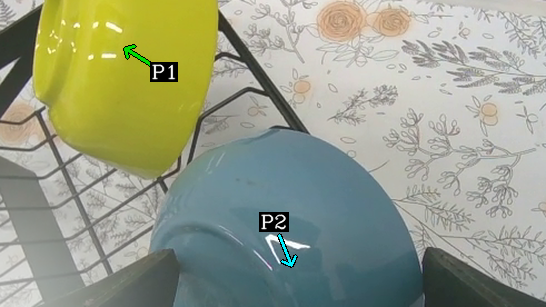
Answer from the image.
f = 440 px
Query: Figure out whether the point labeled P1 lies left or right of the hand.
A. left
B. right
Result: A
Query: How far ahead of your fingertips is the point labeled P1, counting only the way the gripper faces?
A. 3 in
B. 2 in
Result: A
